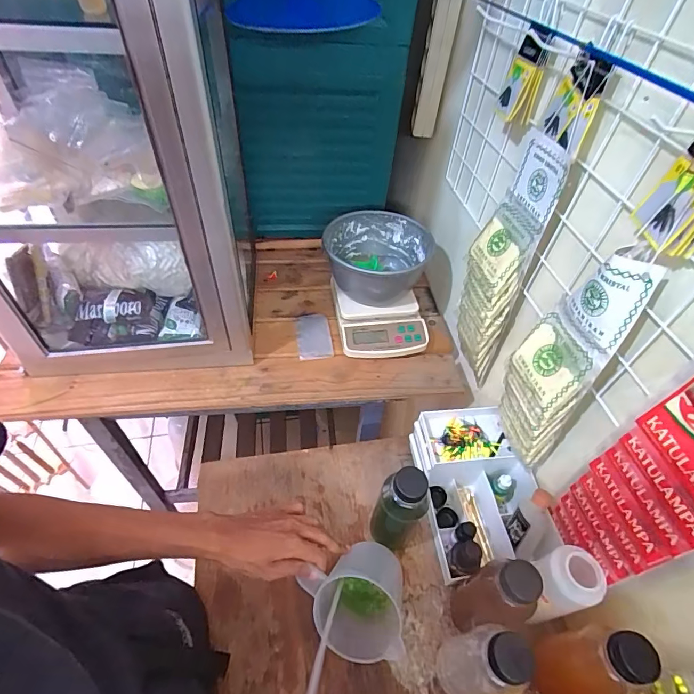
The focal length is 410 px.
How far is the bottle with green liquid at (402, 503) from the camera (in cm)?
54.8
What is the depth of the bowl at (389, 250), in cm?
77.4
